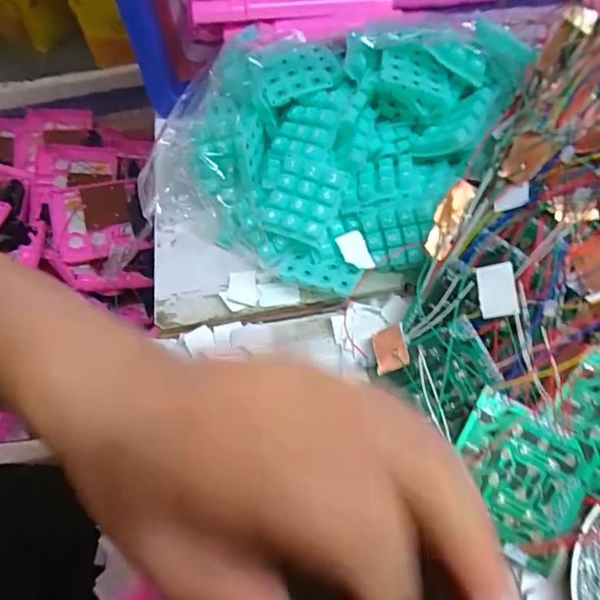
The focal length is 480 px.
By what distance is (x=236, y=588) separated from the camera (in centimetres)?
13.4

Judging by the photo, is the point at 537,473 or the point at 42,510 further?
the point at 42,510

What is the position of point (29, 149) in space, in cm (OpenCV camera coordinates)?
(-53.0, -29.6, 95.1)

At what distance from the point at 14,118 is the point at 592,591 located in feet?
3.98

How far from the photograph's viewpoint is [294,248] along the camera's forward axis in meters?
0.36

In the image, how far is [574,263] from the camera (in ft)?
0.89

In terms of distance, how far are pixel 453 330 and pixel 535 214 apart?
0.272 feet

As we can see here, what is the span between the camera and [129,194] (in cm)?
79.1

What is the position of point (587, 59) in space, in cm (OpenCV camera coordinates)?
(17.2, -14.4, 29.0)

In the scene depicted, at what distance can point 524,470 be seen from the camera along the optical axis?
0.844 feet

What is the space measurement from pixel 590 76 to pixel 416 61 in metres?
0.12

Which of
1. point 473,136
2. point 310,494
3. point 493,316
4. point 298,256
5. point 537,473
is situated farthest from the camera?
point 298,256

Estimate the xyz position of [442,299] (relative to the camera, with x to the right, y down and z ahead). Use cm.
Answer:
(8.9, 0.0, 30.5)

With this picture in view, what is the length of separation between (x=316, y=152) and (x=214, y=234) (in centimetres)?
10.3

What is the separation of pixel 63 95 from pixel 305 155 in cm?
94.2

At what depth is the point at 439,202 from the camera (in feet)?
1.04

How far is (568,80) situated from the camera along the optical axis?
29.4cm

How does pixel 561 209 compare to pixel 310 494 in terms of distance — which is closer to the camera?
pixel 310 494

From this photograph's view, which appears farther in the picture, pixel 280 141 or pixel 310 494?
pixel 280 141

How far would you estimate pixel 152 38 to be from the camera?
41.9cm

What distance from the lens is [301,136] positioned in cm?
35.9

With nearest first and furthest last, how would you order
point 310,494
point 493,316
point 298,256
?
point 310,494 → point 493,316 → point 298,256

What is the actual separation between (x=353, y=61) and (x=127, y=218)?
54.2 centimetres
